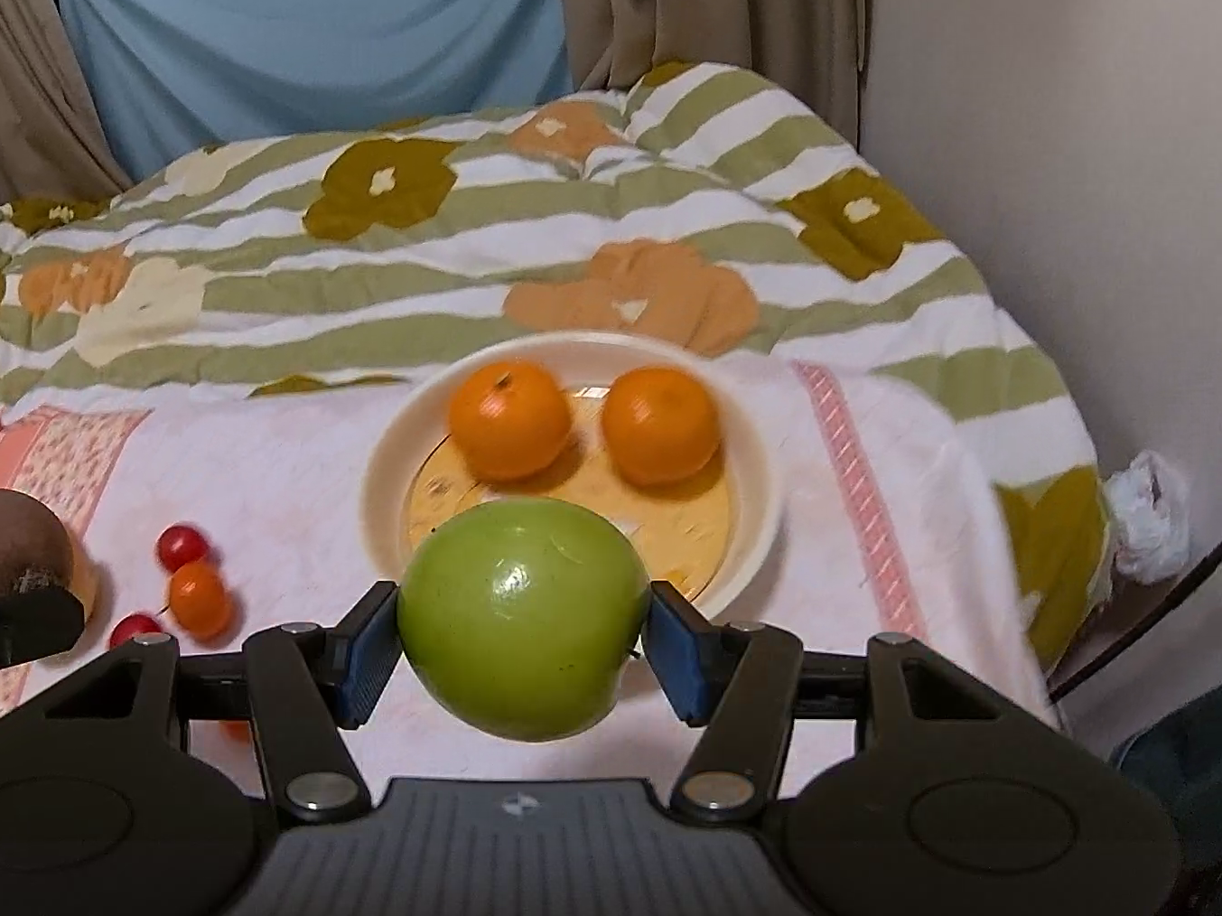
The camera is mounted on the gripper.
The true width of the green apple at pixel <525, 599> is four centimetres.
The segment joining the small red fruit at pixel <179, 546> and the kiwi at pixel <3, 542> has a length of eighteen centimetres.
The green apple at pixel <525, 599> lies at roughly eleven centimetres from the camera.
